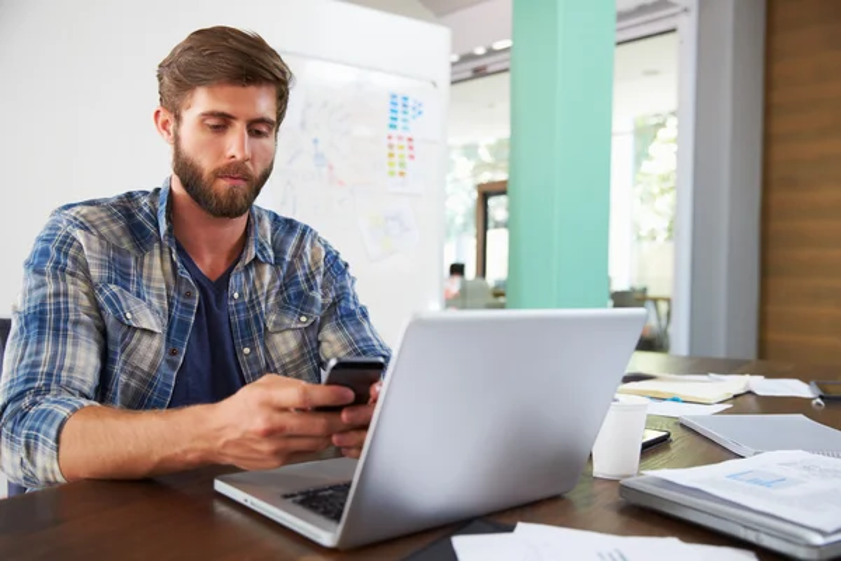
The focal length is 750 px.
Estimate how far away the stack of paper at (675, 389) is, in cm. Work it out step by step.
Opposite edges: (617, 390), (748, 389)
Actual size across the line of sight ≈ 27.2 cm
Size in pixels = √((748 - 617)² + (390 - 389)²) = 131 px
Depth = focal length · actual size / size in pixels = 750 · 27.2 / 131 = 155.7 cm
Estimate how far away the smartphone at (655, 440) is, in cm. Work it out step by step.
Opposite edges: (641, 439), (669, 438)
Actual size across the line of sight ≈ 4.0 cm
Size in pixels = √((669 - 641)² + (439 - 438)²) = 28 px
Depth = focal length · actual size / size in pixels = 750 · 4.0 / 28 = 107.1 cm
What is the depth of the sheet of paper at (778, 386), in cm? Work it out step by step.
Opposite edges: (749, 385), (811, 389)
Actual size across the line of sight ≈ 13.7 cm
Size in pixels = √((811 - 749)² + (389 - 385)²) = 62 px
Depth = focal length · actual size / size in pixels = 750 · 13.7 / 62 = 165.7 cm
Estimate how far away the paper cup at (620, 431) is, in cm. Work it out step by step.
Opposite edges: (625, 394), (612, 479)
Actual size across the line of sight ≈ 10.2 cm
Size in pixels = √((625 - 612)² + (479 - 394)²) = 86 px
Depth = focal length · actual size / size in pixels = 750 · 10.2 / 86 = 89.0 cm
